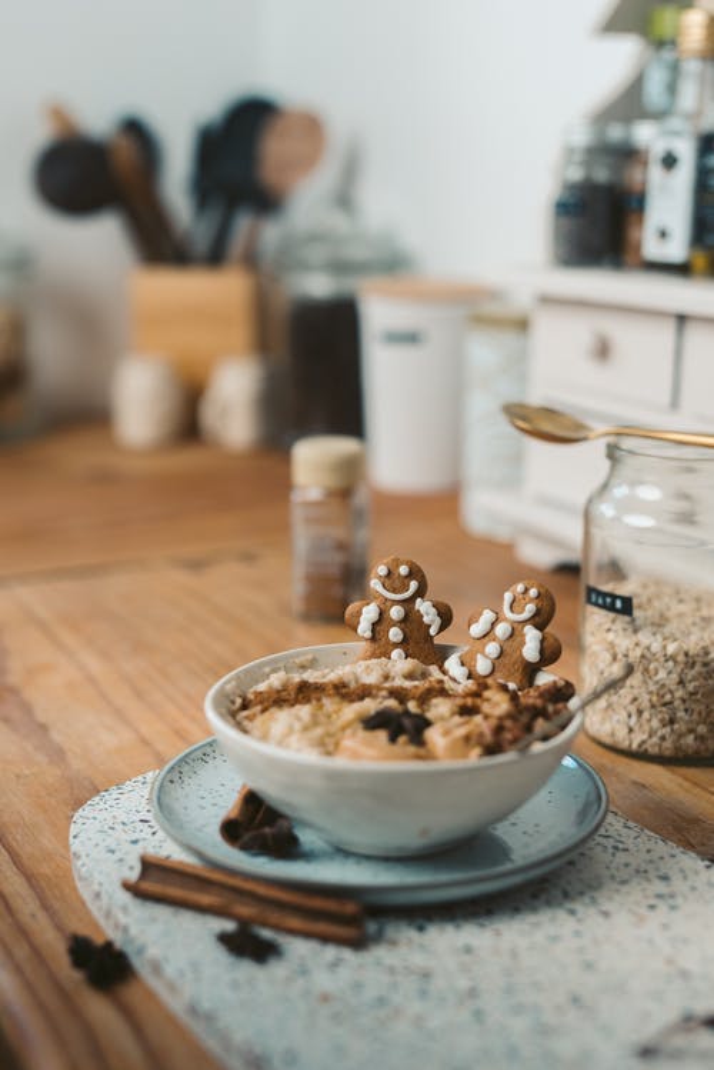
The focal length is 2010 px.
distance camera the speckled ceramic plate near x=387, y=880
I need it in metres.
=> It's 0.852 m away.
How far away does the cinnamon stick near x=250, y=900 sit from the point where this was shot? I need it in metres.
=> That's 0.852 m.
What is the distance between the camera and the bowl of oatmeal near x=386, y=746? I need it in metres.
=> About 0.842 m.
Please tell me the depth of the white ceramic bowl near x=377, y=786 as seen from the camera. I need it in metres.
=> Somewhere near 0.822 m.
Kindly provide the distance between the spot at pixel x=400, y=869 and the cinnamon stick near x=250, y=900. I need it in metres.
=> Looks like 0.067 m.
